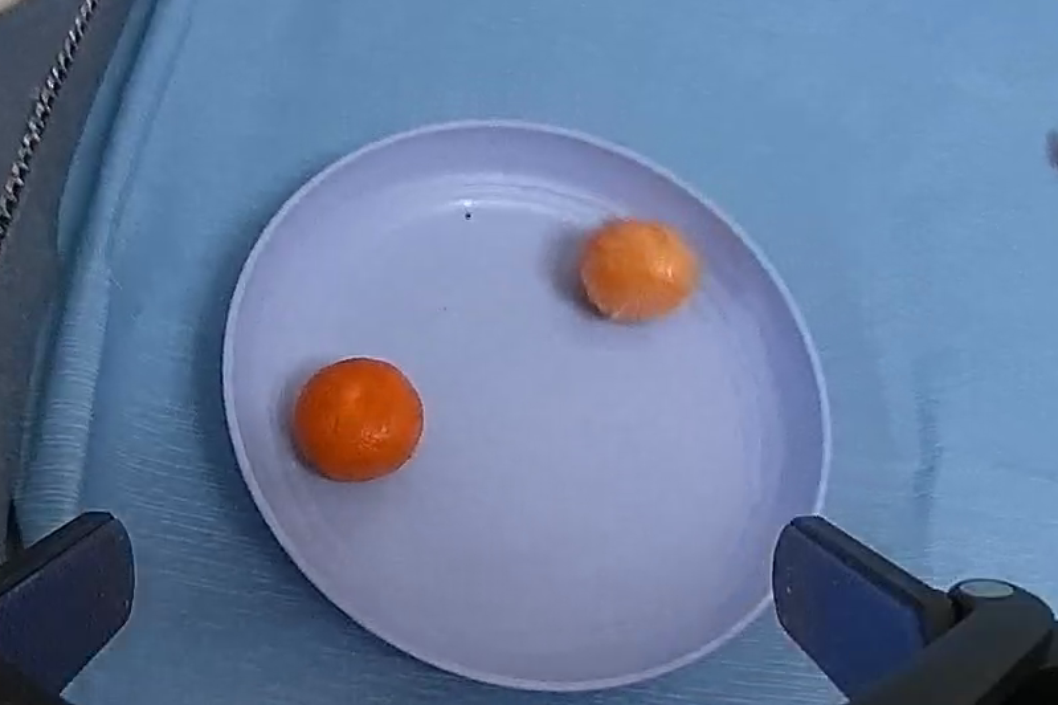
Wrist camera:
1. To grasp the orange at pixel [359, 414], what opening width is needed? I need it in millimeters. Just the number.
38
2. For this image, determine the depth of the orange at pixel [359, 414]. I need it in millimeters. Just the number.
279
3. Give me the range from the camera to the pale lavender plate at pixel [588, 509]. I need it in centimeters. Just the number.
30.6
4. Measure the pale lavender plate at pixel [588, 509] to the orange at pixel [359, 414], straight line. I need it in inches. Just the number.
3.2
